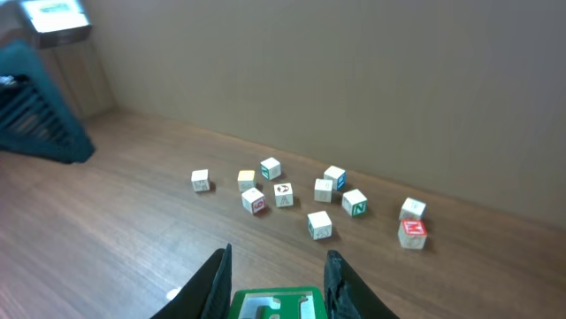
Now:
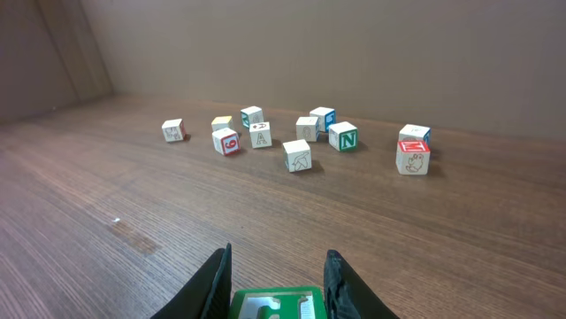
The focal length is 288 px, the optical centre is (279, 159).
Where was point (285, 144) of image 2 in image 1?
[309, 215]
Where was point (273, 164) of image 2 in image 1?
[298, 229]
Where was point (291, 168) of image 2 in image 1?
[315, 237]
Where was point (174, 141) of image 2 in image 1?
[202, 191]
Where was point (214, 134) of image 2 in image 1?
[243, 195]
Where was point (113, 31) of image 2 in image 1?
[121, 53]
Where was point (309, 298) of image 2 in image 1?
on the gripper
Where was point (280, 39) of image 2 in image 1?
[298, 98]
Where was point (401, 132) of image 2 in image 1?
[403, 207]
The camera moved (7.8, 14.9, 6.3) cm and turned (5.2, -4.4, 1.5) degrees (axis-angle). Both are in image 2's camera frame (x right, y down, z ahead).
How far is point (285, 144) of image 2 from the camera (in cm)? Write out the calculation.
In image 1: (309, 215)
Lens distortion: small
Without the rotation = (309, 215) rotated by (-5.2, 4.4, -1.5) degrees = (334, 242)
Parallax in y = 242 - 144 = 98 px
Pixels from centre = 242 - 159 = 83 px
Depth = (focal length * move down - pixels from centre * move ahead) / parallax = (288 * 14.9 - 83 * 6.3) / 98 = (4291.2 - 522.9) / 98 = 3768.3 / 98 = 38.5 cm
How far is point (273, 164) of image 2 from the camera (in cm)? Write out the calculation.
In image 1: (298, 229)
Lens distortion: small
Without the rotation = (298, 229) rotated by (-5.2, 4.4, -1.5) degrees = (323, 257)
Parallax in y = 257 - 164 = 93 px
Pixels from centre = 257 - 159 = 98 px
Depth = (focal length * move down - pixels from centre * move ahead) / parallax = (288 * 14.9 - 98 * 6.3) / 93 = (4291.2 - 617.4) / 93 = 3673.8 / 93 = 39.5 cm
